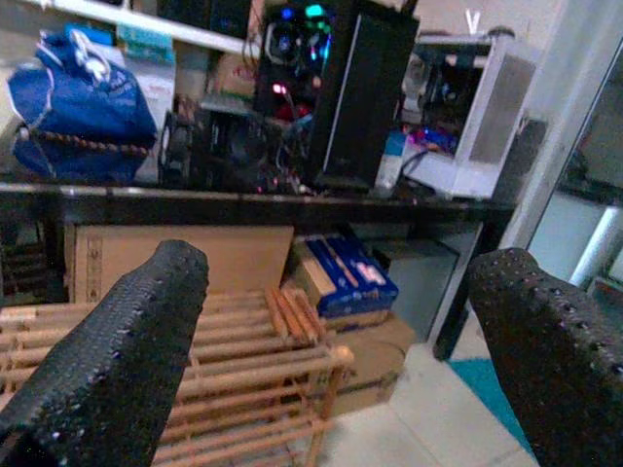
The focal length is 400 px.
What's the camera's distance to pixel (490, 198) in inches? No need to be exact. Roughly 49 inches
Judging from the image, how far is pixel (535, 344) from pixel (540, 188) in inches? No need to be exact. Roughly 63 inches
Measure pixel (500, 129) to pixel (292, 193), straight line. (Unit: inches) No need to be exact. Roughly 25 inches
Tell which is farther away: pixel (500, 129) or pixel (74, 145). Pixel (500, 129)
Compute the depth of pixel (280, 34) in camera coordinates. (Unit: inches) No need to be exact. Roughly 43 inches
